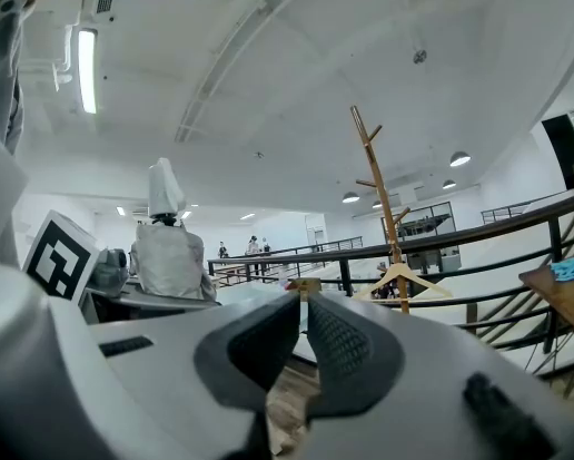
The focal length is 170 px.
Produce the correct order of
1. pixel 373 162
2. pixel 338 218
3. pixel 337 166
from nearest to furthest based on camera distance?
pixel 373 162, pixel 337 166, pixel 338 218

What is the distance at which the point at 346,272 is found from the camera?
1236 mm

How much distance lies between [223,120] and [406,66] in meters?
3.568

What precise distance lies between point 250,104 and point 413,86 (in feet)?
10.316

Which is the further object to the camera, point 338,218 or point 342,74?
point 338,218

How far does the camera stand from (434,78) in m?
1.653

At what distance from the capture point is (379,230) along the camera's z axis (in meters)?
5.938

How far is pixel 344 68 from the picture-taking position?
1873 millimetres

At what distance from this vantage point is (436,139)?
10.436ft

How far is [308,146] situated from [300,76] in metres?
1.883

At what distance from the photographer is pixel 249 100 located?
2.451 m

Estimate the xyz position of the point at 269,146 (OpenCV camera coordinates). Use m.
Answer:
(-0.445, -2.009, 3.759)

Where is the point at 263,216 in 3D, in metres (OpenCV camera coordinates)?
(-0.847, -0.461, 5.893)

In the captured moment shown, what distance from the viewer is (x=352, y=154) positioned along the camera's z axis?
4150mm

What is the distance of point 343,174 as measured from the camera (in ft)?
17.041

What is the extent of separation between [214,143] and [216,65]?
194.8 centimetres

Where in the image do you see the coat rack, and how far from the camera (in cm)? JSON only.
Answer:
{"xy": [385, 207], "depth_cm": 64.3}

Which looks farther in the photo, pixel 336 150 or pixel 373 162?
pixel 336 150
